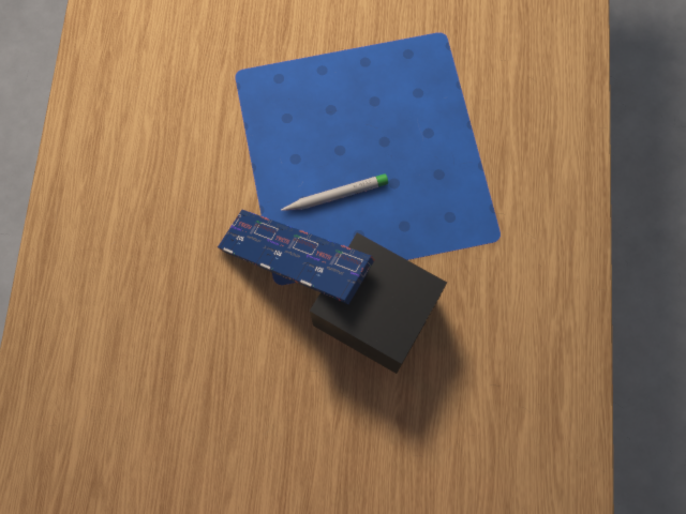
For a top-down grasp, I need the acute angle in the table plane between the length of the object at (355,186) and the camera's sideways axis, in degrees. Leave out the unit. 17
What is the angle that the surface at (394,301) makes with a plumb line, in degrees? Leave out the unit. 90
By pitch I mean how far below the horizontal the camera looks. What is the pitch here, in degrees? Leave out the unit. 75
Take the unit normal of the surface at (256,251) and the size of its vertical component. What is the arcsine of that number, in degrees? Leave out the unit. 58
